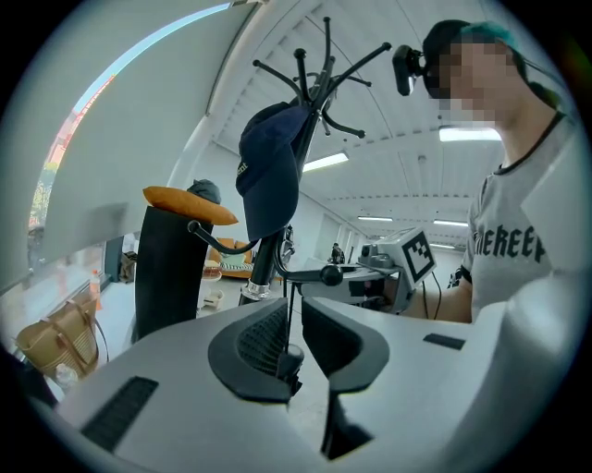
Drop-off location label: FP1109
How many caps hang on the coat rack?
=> There is one cap hanging on the rack.
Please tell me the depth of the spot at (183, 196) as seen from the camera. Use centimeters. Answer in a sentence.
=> Its depth is about 59.5 cm.
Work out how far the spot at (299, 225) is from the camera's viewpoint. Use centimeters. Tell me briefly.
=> 420.3 cm.
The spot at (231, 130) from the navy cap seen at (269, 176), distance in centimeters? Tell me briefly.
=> Straight line: 313.6 cm.
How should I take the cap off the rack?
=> Grip it gently by the brim and lift it clear of the hook so it doesn't snag.
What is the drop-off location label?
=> It is FP1109.
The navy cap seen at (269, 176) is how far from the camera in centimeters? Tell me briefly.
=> 18.1 cm or so.
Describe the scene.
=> A dark gripper reaches towards a black coat rack with a navy cap hanging on it, in a bright white room. A person wearing a printed T-shirt and a head-mounted device stands on the right. A tan bag sits on the left, near a black stand with an orange cushion-like object on top.
